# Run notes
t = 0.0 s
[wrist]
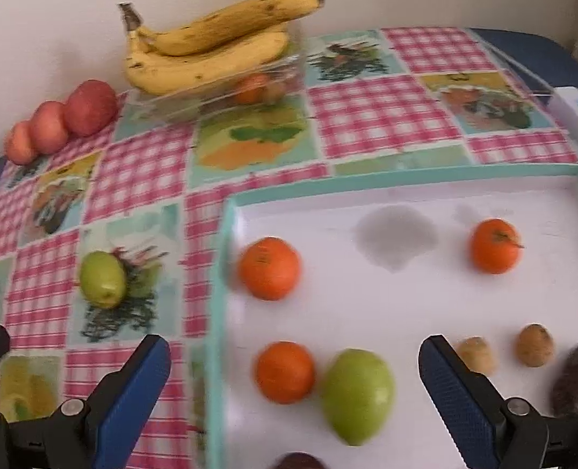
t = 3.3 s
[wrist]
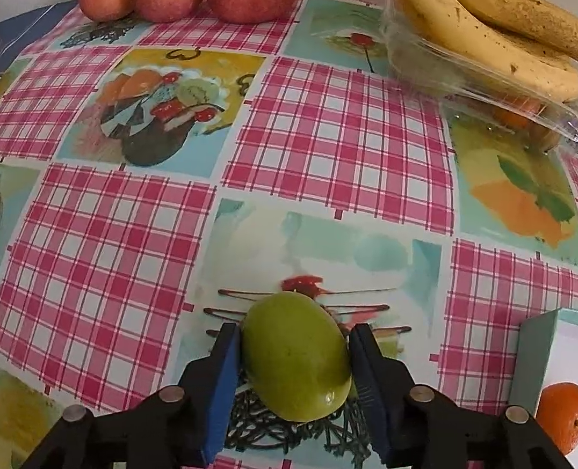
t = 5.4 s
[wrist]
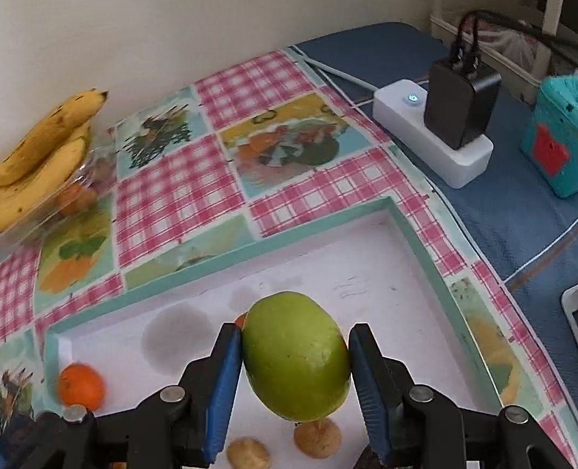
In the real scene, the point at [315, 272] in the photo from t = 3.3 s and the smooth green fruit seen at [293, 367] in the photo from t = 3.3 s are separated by 56 mm, point to point.
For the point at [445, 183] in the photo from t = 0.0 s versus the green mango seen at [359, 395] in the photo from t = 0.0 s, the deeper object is the point at [445, 183] in the photo from t = 0.0 s.
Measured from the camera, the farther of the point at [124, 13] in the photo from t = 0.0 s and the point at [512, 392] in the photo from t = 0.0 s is the point at [124, 13] in the photo from t = 0.0 s.
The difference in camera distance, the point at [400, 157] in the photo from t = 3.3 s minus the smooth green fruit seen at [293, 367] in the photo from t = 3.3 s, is 74 mm.
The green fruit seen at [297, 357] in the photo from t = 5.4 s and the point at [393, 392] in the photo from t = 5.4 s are 35 mm apart.
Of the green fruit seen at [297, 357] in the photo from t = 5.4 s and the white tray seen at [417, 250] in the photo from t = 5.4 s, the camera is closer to the green fruit.
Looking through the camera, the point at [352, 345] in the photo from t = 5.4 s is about 111 mm away.
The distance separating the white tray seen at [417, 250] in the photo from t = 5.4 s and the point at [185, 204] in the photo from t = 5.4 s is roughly 192 mm.
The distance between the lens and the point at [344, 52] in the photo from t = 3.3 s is 226 mm.
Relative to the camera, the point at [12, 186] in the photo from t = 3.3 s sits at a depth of 166 mm.
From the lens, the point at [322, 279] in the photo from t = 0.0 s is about 215 mm away.
